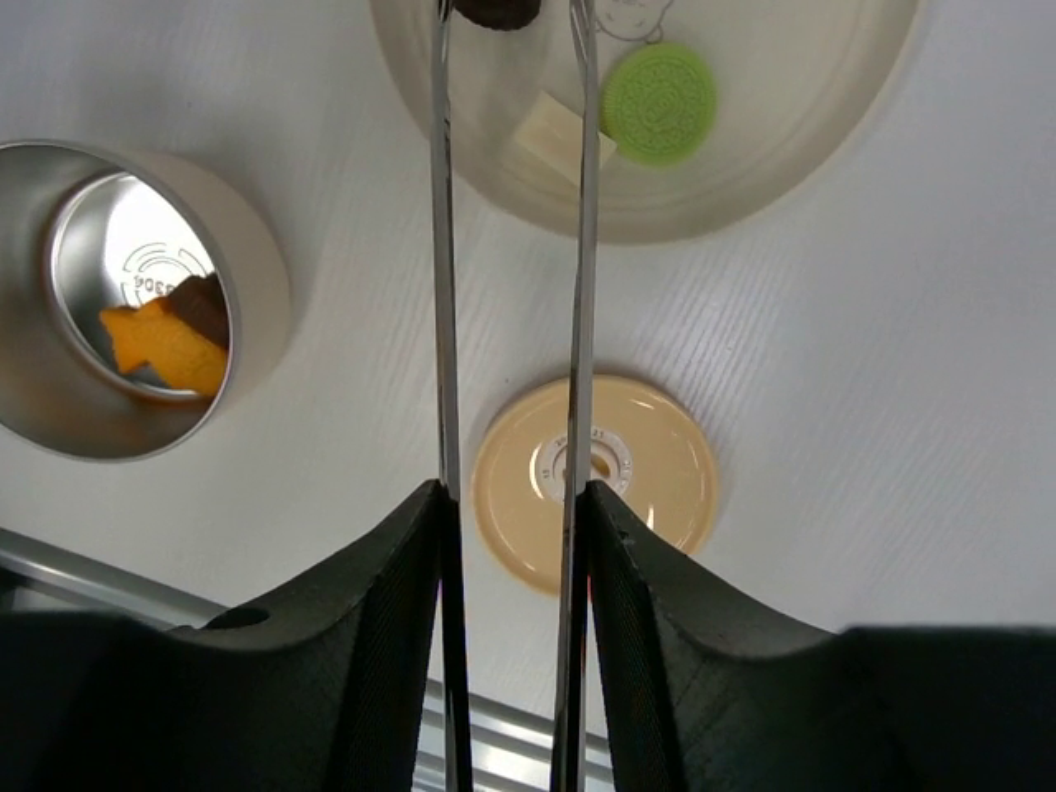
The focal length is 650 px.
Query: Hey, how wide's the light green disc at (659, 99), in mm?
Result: The light green disc at (659, 99): about 44 mm.
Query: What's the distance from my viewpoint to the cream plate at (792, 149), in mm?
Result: That's 251 mm.
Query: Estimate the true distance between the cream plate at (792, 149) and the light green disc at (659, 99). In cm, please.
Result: 6 cm or so.
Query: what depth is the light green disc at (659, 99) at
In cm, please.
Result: 25 cm, roughly.
